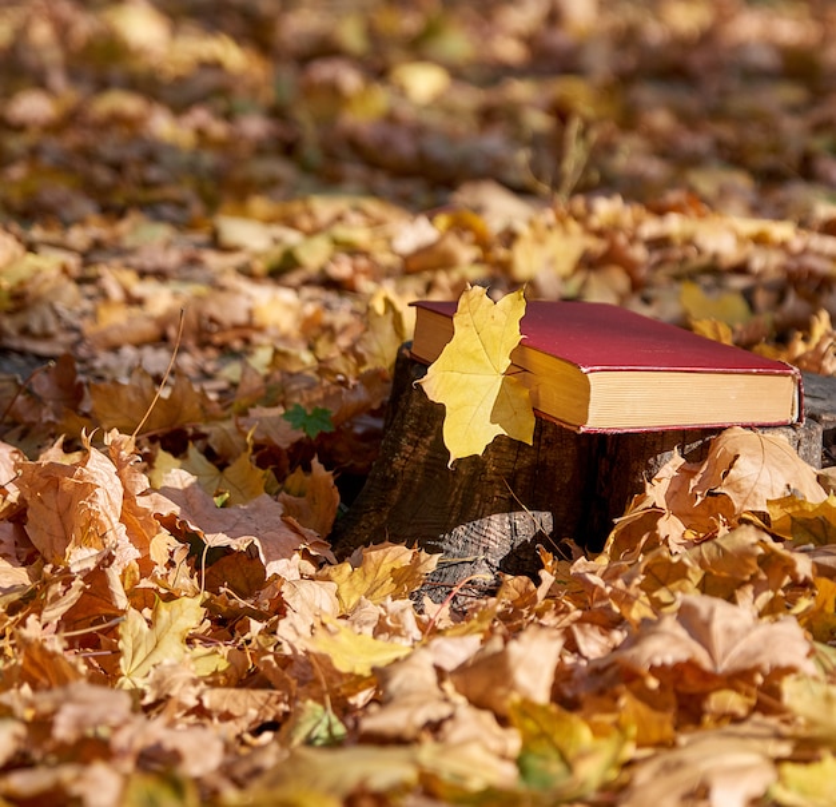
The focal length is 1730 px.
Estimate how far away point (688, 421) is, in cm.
100.2
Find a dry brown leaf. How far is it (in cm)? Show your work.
Pixel: (717, 643)
Edges: (624, 643), (808, 643)
Size in the image = 808 - 624 = 184 px
Real size ~ 9.1 cm
Depth = focal length * real size / size in the image = 1730 * 9.1 / 184 = 85.6 cm
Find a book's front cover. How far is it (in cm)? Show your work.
Pixel: (622, 341)
Edges: (414, 303), (793, 370)
Size in the image = sqrt((793 - 414)**2 + (370 - 303)**2) = 385 px
Real size ~ 22.9 cm
Depth = focal length * real size / size in the image = 1730 * 22.9 / 385 = 102.9 cm
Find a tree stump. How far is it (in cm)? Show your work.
Pixel: (508, 487)
Edges: (339, 519), (820, 446)
Size in the image = sqrt((820 - 339)**2 + (519 - 446)**2) = 487 px
Real size ~ 29.5 cm
Depth = focal length * real size / size in the image = 1730 * 29.5 / 487 = 104.8 cm
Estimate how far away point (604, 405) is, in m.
0.97
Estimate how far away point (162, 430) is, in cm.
124.3
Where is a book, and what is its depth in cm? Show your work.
Pixel: (631, 370)
Edges: (417, 330), (801, 402)
Size in the image = sqrt((801 - 417)**2 + (402 - 330)**2) = 391 px
Real size ~ 22.7 cm
Depth = focal length * real size / size in the image = 1730 * 22.7 / 391 = 100.4 cm
